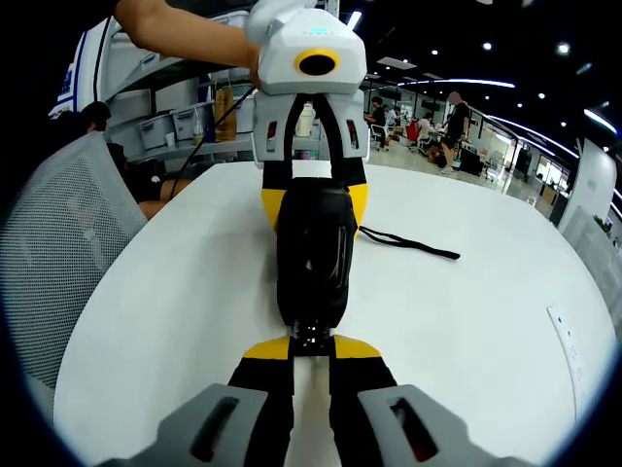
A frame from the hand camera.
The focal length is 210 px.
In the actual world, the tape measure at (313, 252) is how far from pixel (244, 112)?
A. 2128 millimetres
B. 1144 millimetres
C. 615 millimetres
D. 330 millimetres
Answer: B. 1144 millimetres
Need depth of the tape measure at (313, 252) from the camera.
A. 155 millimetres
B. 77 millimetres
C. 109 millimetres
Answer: C. 109 millimetres
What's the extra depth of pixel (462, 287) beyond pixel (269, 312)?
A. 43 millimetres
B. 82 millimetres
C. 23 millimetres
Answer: C. 23 millimetres
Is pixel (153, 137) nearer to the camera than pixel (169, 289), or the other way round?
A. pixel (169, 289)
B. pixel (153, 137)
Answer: A. pixel (169, 289)
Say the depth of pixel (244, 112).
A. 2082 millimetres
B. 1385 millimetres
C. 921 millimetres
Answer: C. 921 millimetres
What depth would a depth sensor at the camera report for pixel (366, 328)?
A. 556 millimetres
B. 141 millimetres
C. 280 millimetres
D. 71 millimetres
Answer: B. 141 millimetres
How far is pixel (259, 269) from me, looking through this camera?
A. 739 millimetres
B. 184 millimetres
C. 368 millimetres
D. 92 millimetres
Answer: B. 184 millimetres
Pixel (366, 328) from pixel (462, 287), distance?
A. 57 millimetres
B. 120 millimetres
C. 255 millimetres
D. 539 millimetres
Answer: B. 120 millimetres
